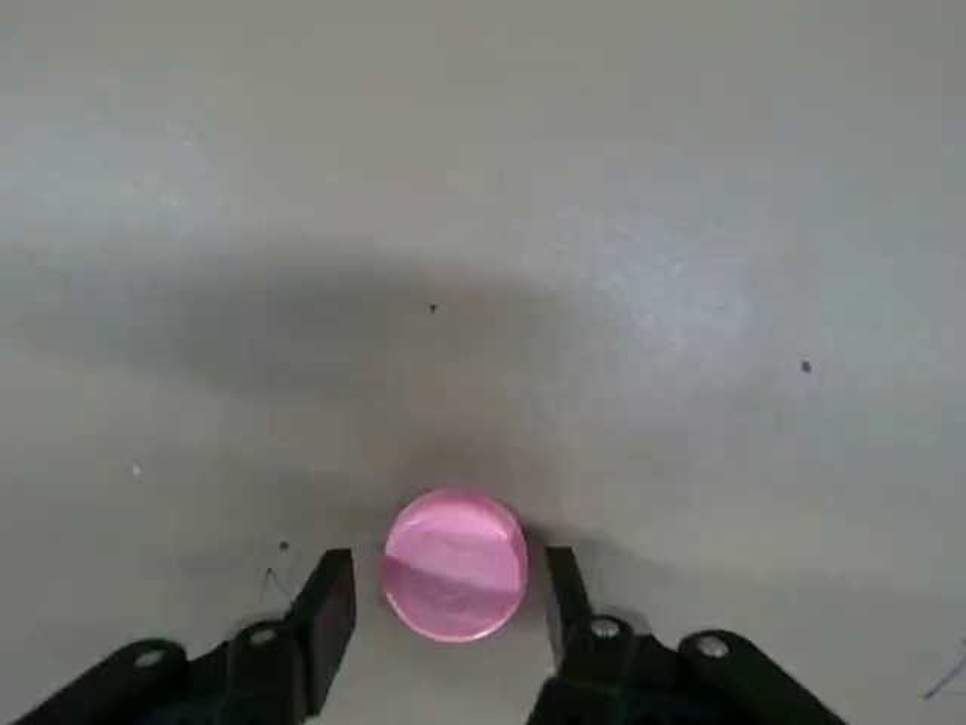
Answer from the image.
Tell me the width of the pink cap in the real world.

0.037 meters.

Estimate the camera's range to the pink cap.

0.147 meters.

